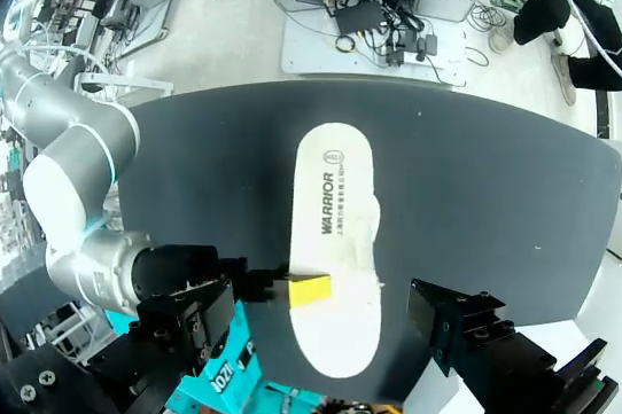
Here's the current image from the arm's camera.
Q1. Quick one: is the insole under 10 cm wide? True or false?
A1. True.

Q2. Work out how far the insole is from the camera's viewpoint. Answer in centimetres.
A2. 20.1 cm.

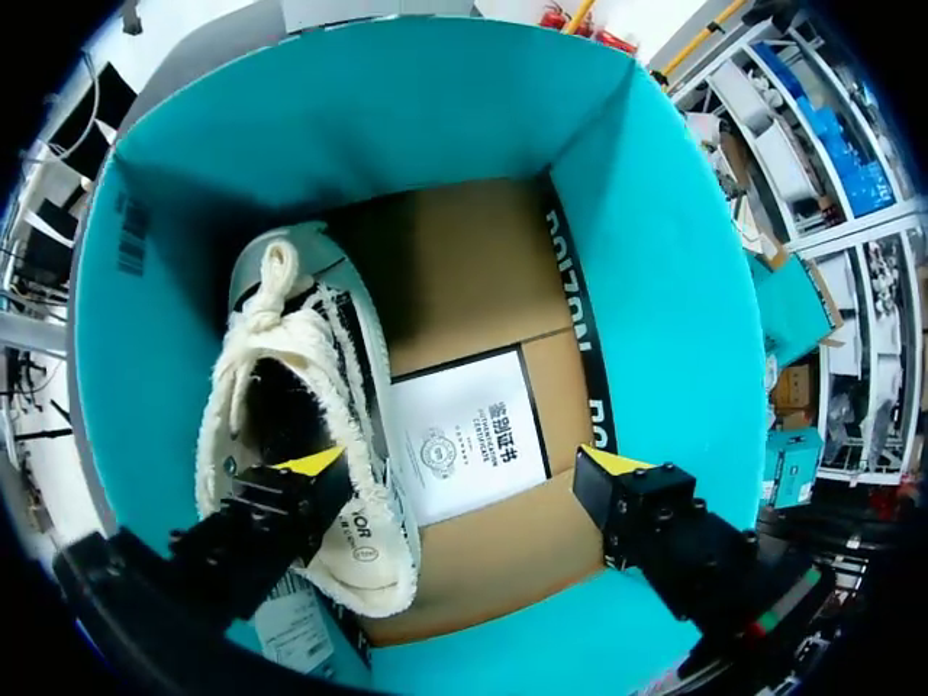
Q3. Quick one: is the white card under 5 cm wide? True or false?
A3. False.

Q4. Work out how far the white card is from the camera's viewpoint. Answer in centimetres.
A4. 21.9 cm.

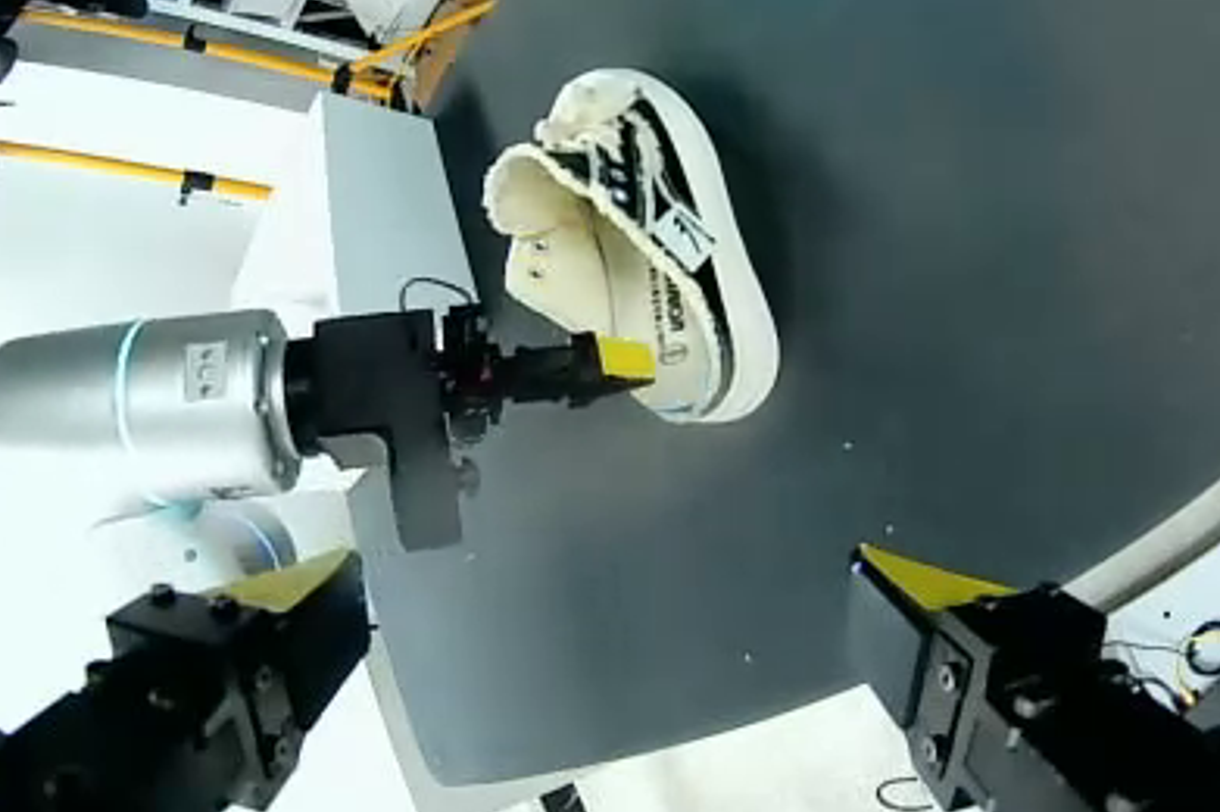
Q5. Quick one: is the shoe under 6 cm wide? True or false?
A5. False.

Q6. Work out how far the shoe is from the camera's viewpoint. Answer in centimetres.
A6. 34.7 cm.

